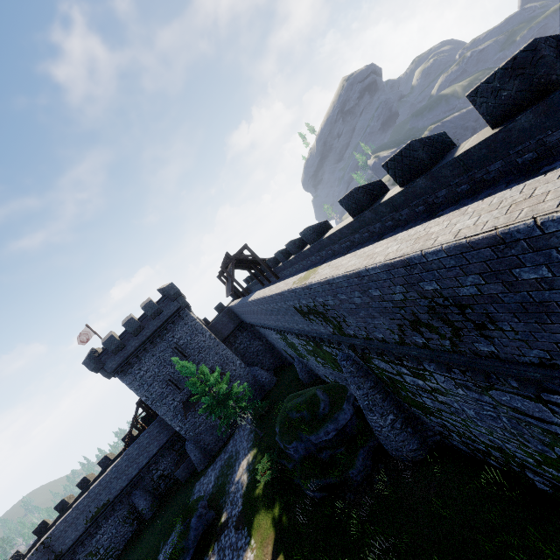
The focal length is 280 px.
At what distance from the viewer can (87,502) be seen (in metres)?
30.2

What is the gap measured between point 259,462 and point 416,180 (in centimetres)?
2344

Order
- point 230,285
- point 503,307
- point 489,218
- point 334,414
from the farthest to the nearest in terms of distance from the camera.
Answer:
1. point 230,285
2. point 334,414
3. point 503,307
4. point 489,218

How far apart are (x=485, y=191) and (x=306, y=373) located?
2373cm

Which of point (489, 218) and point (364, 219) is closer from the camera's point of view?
point (489, 218)

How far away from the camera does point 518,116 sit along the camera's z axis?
18.2 feet

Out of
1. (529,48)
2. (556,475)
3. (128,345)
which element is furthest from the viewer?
(128,345)

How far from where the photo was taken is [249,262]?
2570 cm

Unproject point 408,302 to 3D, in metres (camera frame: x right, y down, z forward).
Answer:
(2.49, 0.43, 5.44)

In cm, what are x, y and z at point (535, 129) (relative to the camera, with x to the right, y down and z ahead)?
(497, -293, 546)

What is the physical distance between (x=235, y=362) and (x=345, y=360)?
2200 centimetres

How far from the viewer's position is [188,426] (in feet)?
101

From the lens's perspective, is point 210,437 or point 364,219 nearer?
point 364,219

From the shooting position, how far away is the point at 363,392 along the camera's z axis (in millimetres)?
13344

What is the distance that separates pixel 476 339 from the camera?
480cm

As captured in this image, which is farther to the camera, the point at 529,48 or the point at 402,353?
the point at 402,353

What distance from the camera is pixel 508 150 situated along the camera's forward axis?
6.00m

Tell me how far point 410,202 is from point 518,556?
1120cm

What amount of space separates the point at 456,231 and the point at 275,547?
19.5 metres

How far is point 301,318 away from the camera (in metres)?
12.5

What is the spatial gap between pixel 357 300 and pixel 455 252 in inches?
134

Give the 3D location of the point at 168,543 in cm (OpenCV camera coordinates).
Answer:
(-928, 2195, 2330)

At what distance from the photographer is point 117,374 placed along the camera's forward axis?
2972 centimetres
